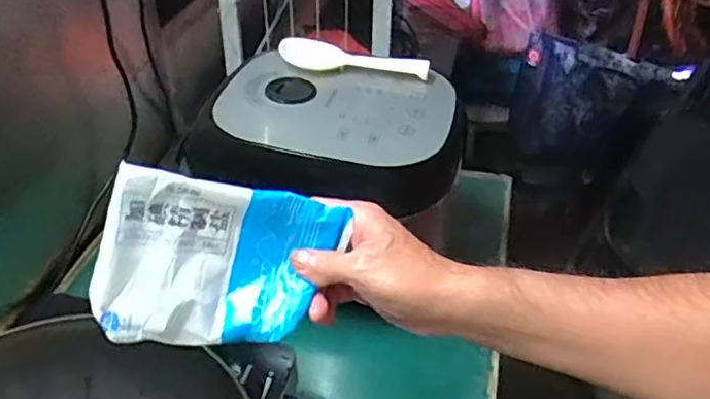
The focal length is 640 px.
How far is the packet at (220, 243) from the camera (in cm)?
44.5
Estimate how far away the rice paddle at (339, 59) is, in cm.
84.0
